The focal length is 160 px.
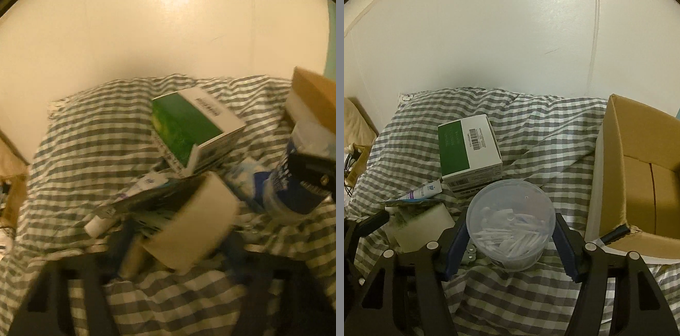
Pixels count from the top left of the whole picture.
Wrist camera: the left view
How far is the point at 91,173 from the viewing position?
0.693 feet

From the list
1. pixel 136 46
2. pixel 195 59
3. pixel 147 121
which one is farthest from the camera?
pixel 195 59

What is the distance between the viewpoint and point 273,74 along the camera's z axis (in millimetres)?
319

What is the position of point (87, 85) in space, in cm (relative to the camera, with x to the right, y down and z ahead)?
(-20.7, -21.2, 32.8)

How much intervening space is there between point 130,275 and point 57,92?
45.6 cm

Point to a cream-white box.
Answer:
(194, 225)

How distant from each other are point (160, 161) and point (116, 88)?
0.567ft

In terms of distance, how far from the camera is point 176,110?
0.16 metres

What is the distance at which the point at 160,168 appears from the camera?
8.49 inches

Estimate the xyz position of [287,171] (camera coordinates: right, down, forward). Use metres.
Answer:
(0.086, 0.001, 0.090)

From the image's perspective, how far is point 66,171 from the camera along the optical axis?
0.21 metres

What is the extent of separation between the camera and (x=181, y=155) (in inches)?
6.76

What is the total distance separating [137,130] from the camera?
0.24 meters

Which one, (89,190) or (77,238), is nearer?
(77,238)

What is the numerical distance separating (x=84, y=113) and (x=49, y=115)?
23.2 cm

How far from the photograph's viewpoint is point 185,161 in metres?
0.17

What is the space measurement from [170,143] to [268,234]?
0.14 meters

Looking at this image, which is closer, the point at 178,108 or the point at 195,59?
the point at 178,108
